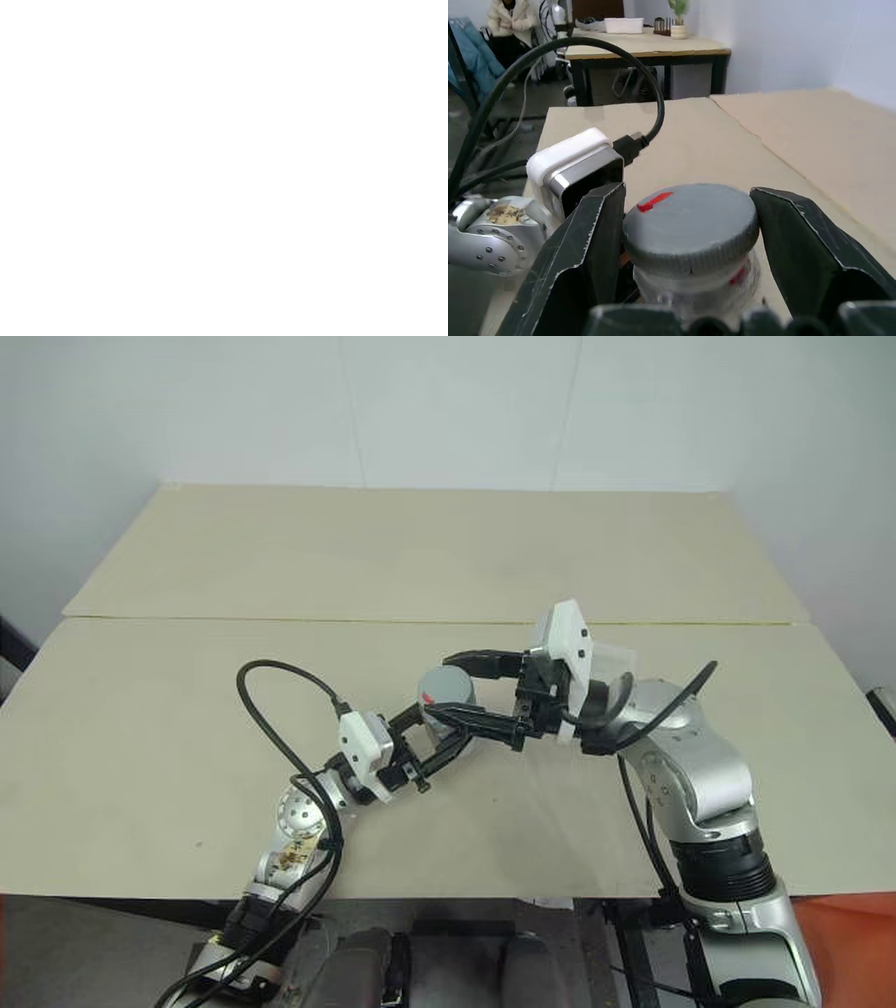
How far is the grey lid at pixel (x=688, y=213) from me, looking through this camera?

93 millimeters

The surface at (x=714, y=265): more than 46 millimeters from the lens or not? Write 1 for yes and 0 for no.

1

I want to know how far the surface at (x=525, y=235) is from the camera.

221 millimeters

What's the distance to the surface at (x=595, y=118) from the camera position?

606 millimeters

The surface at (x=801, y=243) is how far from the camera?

70 millimeters

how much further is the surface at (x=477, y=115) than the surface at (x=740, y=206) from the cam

45 millimeters

